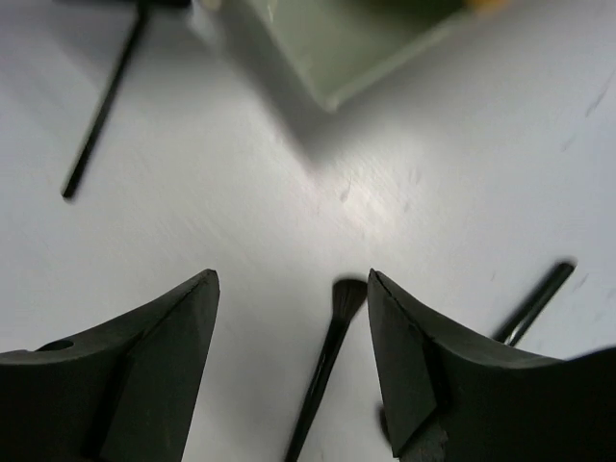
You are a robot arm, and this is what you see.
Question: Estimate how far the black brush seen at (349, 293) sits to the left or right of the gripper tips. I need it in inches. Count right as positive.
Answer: +1.4

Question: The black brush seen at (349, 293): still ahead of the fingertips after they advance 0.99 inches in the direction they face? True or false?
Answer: true

